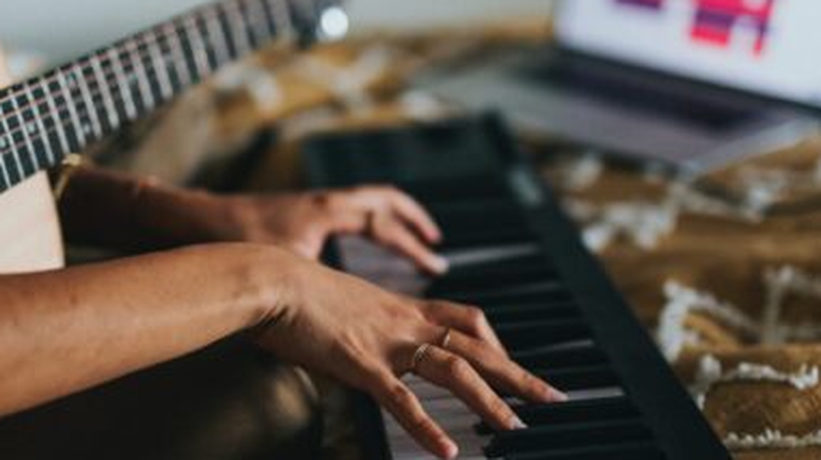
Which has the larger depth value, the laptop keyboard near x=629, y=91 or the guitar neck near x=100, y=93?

laptop keyboard

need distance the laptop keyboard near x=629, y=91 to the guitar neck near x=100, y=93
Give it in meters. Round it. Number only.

0.6

